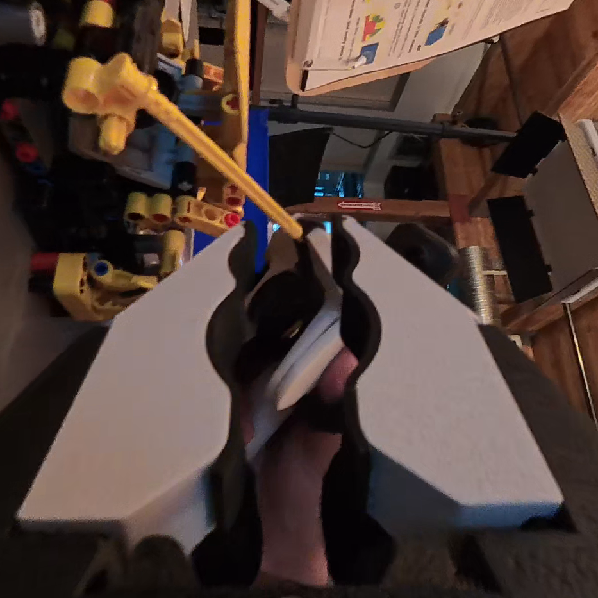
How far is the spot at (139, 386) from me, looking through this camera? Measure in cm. approximately 8.2 centimeters
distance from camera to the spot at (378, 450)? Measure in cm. approximately 7.3 centimeters
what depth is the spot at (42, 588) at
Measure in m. approximately 0.058 meters
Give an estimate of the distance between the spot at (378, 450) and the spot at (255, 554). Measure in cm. approximately 20.4 centimeters
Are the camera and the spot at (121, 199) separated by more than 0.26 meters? no
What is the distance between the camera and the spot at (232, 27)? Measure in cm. approximately 15.3 centimeters
